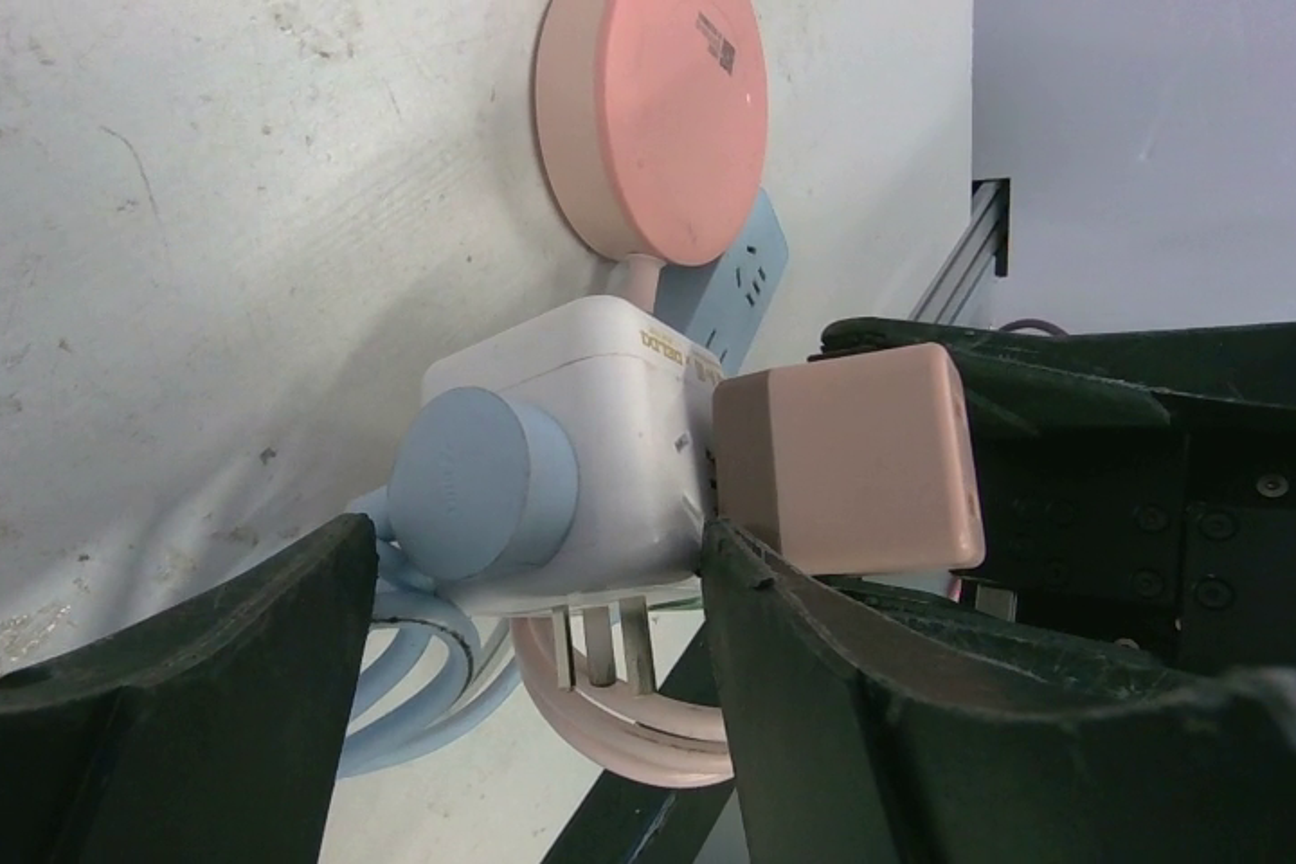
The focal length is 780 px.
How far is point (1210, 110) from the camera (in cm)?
54.6
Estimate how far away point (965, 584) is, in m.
0.200
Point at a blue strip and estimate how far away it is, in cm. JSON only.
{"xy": [749, 279], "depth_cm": 31.1}
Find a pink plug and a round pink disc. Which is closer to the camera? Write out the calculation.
Pink plug: pixel (848, 459), depth ≈ 14.1 cm
Round pink disc: pixel (650, 117), depth ≈ 23.5 cm
Compare the depths: 14.1 < 23.5
Closer: pink plug
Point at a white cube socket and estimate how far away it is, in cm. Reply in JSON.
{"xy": [596, 423], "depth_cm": 14.7}
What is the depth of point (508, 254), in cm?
24.1
